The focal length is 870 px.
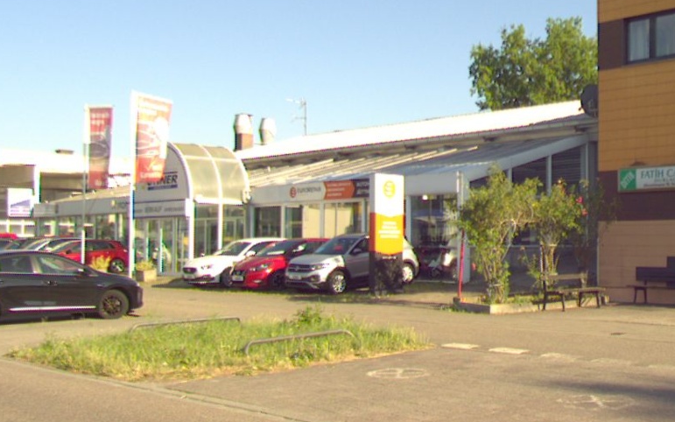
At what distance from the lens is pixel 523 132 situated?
104 feet

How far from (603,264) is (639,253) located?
1.12m

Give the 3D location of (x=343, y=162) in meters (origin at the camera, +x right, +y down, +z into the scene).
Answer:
(0.32, -1.81, 33.99)

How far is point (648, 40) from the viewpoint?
21.7 meters

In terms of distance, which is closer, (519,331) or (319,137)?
(519,331)

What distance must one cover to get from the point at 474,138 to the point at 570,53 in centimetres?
4282

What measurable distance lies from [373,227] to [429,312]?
6.70m

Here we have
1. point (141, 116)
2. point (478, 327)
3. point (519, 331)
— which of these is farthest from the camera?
point (141, 116)

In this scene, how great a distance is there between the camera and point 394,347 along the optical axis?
458 inches

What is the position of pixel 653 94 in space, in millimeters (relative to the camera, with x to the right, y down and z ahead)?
(8050, -2916, 21339)

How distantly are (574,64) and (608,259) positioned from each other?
50.8 meters

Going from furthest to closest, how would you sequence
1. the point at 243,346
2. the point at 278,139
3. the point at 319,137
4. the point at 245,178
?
the point at 278,139 > the point at 319,137 > the point at 245,178 > the point at 243,346

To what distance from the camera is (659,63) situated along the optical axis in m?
21.3

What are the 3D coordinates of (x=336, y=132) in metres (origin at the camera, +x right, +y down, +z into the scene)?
(0.10, -3.97, 45.92)

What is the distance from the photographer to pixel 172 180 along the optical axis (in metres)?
33.2

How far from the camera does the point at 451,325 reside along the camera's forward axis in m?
14.2

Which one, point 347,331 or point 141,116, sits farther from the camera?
point 141,116

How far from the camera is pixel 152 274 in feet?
103

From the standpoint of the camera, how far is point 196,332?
1304 centimetres

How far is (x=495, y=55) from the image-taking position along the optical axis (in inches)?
2953

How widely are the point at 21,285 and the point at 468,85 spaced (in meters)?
58.6

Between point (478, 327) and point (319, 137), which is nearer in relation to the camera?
point (478, 327)

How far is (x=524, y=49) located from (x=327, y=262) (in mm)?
48504
